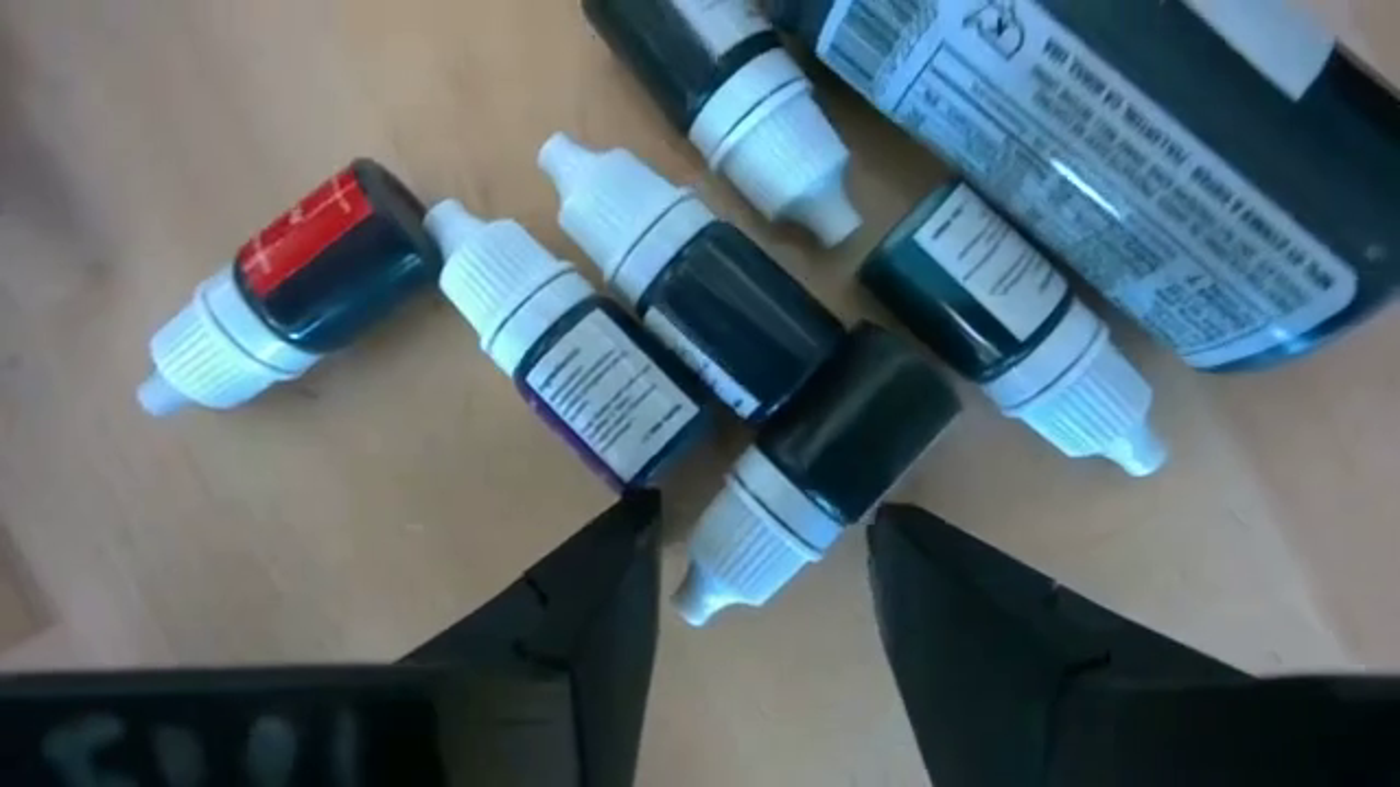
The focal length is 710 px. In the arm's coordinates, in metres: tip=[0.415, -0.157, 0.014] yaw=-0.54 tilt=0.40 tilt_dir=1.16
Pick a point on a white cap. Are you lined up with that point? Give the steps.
White cap: at (760, 532)
Spot straight below the gripper: (771, 523)
Error right in the image ≈ -0.002 m
Error up in the image ≈ 0.001 m
Image right, in the arm's axes = (cos(yaw), sin(yaw)) = (cos(-0.54), sin(-0.54)) = (0.858, -0.514)
Image up, in the arm's axes = (-sin(yaw), cos(yaw)) = (0.514, 0.858)
Move = error right * image right + error up * image up = -0.002 * (0.858, -0.514) + 0.001 * (0.514, 0.858) = (-0.001, 0.002) m
Target = tip + move = (0.415, -0.157) + (-0.001, 0.002) = (0.414, -0.155) m
Length of the move = sqrt((-0.001)^2 + 0.002^2) = 0.002 m
Lined up (within 0.02 m)? 0.002 < 0.02, so yes
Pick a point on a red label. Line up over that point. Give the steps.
Red label: at (307, 230)
Spot straight below the gripper: (771, 523)
Error right in the image ≈ -0.063 m
Error up in the image ≈ 0.043 m
Image right, in the arm's axes = (cos(yaw), sin(yaw)) = (cos(-0.54), sin(-0.54)) = (0.858, -0.514)
Image up, in the arm's axes = (-sin(yaw), cos(yaw)) = (0.514, 0.858)
Move = error right * image right + error up * image up = -0.063 * (0.858, -0.514) + 0.043 * (0.514, 0.858) = (-0.032, 0.069) m
Target = tip + move = (0.415, -0.157) + (-0.032, 0.069) = (0.383, -0.088) m
Length of the move = sqrt((-0.032)^2 + 0.069^2) = 0.076 m
Lined up before the move (within 0.02 m)? 0.076 >= 0.02, so no
